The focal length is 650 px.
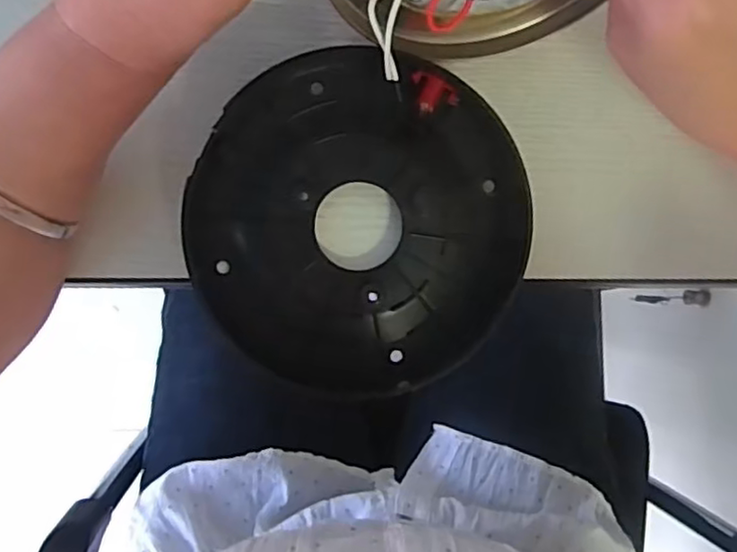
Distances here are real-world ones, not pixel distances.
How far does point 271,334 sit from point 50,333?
583mm

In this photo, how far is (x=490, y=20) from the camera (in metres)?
0.265

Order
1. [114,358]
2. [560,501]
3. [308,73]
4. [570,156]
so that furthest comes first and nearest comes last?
1. [114,358]
2. [560,501]
3. [570,156]
4. [308,73]

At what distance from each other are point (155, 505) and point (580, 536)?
30.4 centimetres

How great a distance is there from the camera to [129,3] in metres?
0.200

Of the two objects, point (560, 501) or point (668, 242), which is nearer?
point (668, 242)

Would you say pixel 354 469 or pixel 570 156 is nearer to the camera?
pixel 570 156

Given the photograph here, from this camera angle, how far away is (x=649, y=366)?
86.7 cm

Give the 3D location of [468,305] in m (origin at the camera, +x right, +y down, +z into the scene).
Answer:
(0.046, 0.013, 0.299)

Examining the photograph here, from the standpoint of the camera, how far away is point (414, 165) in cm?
28.4

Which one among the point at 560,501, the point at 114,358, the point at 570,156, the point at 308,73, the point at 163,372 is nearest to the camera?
the point at 308,73

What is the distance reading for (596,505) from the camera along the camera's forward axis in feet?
1.658

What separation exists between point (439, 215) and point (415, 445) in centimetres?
29.4

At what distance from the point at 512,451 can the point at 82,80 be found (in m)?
0.419

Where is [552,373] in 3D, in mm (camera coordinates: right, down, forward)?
(152, 80, 532)

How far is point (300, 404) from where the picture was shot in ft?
1.735

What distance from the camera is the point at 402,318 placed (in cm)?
29.3

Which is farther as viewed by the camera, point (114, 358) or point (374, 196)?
point (114, 358)

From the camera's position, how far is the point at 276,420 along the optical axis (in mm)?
515

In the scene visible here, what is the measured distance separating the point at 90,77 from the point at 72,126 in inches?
0.69

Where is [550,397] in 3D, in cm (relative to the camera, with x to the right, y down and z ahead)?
(15.0, 10.0, 52.9)

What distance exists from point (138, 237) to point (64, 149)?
79 millimetres

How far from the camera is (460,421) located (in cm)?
53.5
